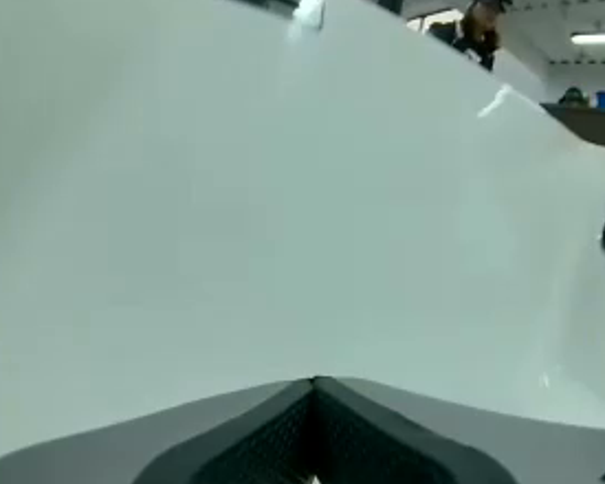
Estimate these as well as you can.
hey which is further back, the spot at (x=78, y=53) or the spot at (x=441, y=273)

Probably the spot at (x=441, y=273).

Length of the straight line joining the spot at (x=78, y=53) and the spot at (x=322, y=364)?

Somewhere around 0.30 m.

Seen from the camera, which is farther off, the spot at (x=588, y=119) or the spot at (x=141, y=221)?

The spot at (x=588, y=119), I'd say.

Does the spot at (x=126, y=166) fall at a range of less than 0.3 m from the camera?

Yes

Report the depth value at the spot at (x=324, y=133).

Roughly 0.25 m from the viewpoint.

